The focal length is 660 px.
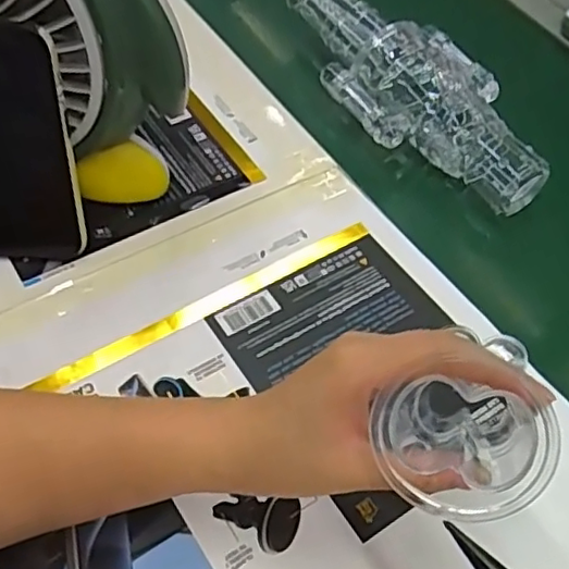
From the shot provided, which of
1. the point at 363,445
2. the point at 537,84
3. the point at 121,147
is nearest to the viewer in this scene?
the point at 363,445

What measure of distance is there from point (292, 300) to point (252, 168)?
13.3 cm

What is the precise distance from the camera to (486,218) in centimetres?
87.5

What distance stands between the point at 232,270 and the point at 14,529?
21.9cm

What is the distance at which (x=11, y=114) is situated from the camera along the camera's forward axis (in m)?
0.674

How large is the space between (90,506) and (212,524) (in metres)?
0.071

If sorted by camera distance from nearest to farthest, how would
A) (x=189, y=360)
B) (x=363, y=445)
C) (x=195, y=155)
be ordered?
(x=363, y=445)
(x=189, y=360)
(x=195, y=155)

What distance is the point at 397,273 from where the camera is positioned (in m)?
0.479

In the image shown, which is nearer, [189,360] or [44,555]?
[44,555]

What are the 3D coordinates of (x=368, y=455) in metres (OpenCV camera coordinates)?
(0.036, 0.074, 0.278)

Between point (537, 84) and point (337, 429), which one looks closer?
point (337, 429)

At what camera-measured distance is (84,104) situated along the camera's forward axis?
17.68 inches

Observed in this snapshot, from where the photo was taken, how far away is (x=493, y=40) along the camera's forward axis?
74.0cm

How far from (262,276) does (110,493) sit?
0.647ft

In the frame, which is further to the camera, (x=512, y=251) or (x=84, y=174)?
(x=512, y=251)

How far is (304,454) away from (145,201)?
0.285 metres

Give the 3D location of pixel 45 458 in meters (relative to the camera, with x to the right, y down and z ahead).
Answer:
(-0.114, 0.084, 0.320)

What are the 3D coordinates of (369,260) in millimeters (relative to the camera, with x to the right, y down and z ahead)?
(62, -17, 483)

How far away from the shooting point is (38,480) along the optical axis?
323 millimetres

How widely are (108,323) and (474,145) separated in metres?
0.301

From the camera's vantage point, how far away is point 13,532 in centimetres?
34.0

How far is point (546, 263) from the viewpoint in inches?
34.42

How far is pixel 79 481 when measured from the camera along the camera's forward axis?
322mm
